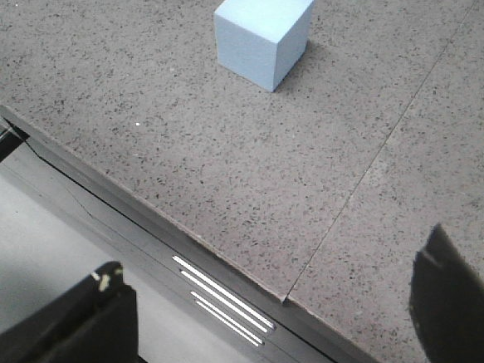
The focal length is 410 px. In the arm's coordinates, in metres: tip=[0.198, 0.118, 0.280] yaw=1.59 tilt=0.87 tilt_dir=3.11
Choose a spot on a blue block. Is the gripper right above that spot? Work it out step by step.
Blue block: at (263, 35)
Going straight down, the gripper lands at: (258, 354)
Gap right in the image ≈ 0.004 m
Gap up in the image ≈ 0.215 m
Image right, in the arm's axes = (cos(yaw), sin(yaw)) = (cos(1.59), sin(1.59)) = (-0.019, 1.000)
Image up, in the arm's axes = (-sin(yaw), cos(yaw)) = (-1.000, -0.019)
Move = gap right × image right + gap up × image up = 0.004 × (-0.019, 1.000) + 0.215 × (-1.000, -0.019) = (-0.215, 0.000) m
Goal = tip + move = (0.198, 0.118) + (-0.215, 0.000) = (-0.017, 0.118) m
Length of the move = √((-0.215)² + 0.000²) = 0.215 m
Lined up (within 0.02 m)? 0.215 ≥ 0.02, so no
